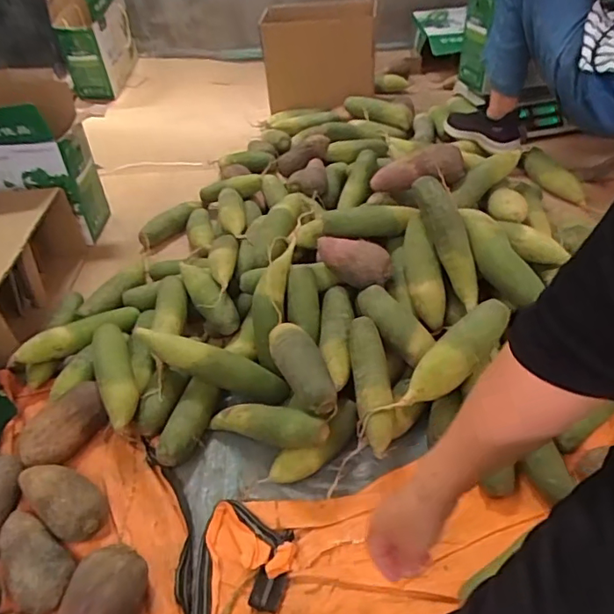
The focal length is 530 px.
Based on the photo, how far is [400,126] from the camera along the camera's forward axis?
1546mm

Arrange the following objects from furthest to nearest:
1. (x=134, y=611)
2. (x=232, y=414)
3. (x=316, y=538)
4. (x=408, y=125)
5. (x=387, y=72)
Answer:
(x=387, y=72) → (x=408, y=125) → (x=232, y=414) → (x=316, y=538) → (x=134, y=611)

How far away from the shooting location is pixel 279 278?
2.837 ft

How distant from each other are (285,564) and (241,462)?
171 millimetres

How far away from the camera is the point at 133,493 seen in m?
0.752

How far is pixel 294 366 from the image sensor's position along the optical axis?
2.387 feet

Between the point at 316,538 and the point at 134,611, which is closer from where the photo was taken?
the point at 134,611

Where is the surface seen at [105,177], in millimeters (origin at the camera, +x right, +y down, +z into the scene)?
(-545, -350, 1417)

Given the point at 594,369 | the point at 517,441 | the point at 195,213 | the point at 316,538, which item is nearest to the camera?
the point at 594,369

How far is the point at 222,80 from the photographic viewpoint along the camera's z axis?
2118mm

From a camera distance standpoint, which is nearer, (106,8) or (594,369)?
(594,369)

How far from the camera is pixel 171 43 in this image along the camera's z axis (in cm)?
224.1

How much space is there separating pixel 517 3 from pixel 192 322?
98.4cm

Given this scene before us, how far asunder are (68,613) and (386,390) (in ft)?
1.523

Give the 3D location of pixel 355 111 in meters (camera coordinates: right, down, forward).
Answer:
(0.144, -0.581, 1.569)

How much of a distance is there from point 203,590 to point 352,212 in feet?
2.098

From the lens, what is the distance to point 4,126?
103.7 cm

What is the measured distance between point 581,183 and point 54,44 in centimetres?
204.9

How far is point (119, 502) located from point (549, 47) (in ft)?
3.812

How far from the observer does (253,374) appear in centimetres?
84.4

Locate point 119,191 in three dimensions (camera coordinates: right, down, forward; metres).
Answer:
(-0.505, -0.309, 1.407)

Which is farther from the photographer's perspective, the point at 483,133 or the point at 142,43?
the point at 142,43

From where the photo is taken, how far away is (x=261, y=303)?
0.855m
